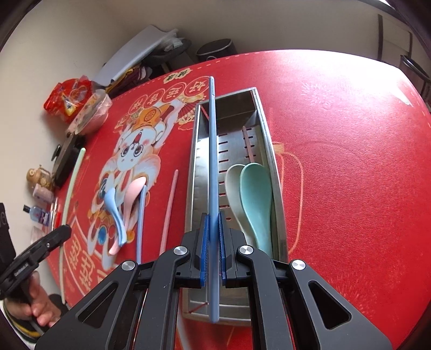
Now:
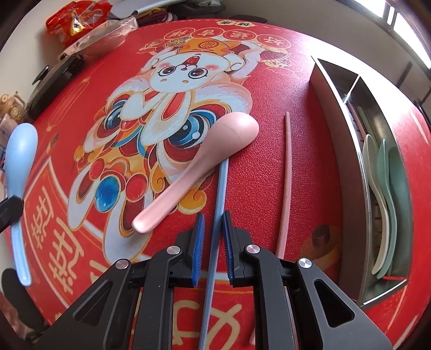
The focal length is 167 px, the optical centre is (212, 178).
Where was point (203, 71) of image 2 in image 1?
[141, 148]
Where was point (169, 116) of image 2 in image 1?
[123, 189]
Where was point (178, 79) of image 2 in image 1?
[129, 158]
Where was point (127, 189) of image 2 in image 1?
[109, 232]
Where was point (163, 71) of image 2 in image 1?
[123, 152]
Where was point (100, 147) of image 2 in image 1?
[98, 210]
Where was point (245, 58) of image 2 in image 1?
[167, 123]
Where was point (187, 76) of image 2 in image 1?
[133, 155]
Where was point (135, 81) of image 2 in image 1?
[111, 162]
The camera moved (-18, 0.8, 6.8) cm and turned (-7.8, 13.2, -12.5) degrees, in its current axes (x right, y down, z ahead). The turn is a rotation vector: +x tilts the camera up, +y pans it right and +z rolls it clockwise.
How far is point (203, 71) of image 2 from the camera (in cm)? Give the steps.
In image 1: (141, 148)
Lens distortion: too large to triangulate
Depth by eye: about 19.6 cm
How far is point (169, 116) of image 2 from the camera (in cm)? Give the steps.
In image 1: (123, 189)
Lens distortion: too large to triangulate
Depth by eye: about 16.9 cm
